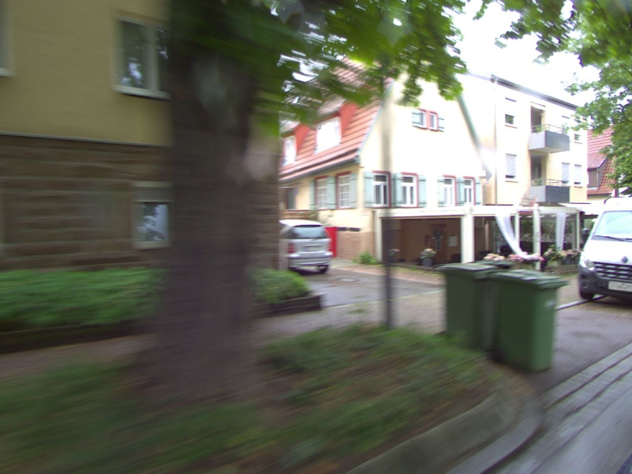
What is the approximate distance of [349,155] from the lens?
16.0 meters

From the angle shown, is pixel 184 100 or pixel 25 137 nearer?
pixel 184 100

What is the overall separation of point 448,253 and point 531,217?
420 centimetres

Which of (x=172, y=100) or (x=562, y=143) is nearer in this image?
(x=172, y=100)

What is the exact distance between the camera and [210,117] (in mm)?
2566

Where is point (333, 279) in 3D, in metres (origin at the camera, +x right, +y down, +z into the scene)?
(0.48, 1.10, 11.34)

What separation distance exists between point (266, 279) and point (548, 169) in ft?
75.6

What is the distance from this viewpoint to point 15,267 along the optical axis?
259 inches

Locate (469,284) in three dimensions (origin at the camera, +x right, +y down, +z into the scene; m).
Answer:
(1.91, 0.57, 5.24)

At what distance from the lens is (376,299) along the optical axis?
344 inches

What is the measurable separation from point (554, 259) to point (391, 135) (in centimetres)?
1284

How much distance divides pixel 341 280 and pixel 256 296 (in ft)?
14.9

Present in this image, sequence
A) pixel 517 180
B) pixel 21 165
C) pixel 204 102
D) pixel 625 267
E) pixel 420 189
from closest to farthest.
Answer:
pixel 204 102 < pixel 21 165 < pixel 625 267 < pixel 420 189 < pixel 517 180

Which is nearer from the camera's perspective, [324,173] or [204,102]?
[204,102]

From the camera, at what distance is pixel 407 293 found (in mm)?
9548

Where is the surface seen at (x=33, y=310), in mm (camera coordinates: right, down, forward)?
(-3328, 833, 5004)

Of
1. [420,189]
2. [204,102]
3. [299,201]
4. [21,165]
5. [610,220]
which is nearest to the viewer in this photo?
[204,102]

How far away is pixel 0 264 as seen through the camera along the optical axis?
6451mm

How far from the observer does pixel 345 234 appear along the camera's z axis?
16.5 m

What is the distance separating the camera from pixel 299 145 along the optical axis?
20740 mm

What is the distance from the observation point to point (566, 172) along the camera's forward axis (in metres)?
26.2

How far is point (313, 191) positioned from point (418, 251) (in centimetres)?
518

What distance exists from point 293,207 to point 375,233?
17.7 ft
